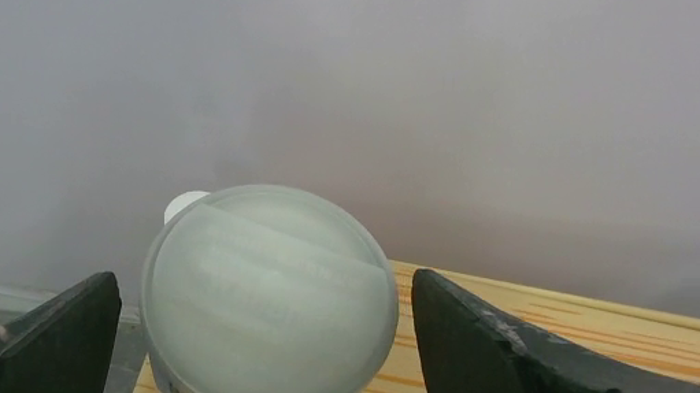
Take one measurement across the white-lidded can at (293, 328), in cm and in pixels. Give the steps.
Real size ≈ 6.6 cm
Edge pixels: (149, 358), (398, 308)
Size in the image = √((398 − 149)² + (358 − 308)²) = 254 px
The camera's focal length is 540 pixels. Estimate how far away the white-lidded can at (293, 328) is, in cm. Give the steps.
Depth = focal length × real size / size in the image = 540 × 6.6 / 254 = 14.0 cm
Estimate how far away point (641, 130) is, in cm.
30.6
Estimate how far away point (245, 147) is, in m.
0.36
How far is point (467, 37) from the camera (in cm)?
27.1
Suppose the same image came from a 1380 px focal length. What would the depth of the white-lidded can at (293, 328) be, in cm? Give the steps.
Depth = focal length × real size / size in the image = 1380 × 6.6 / 254 = 35.9 cm
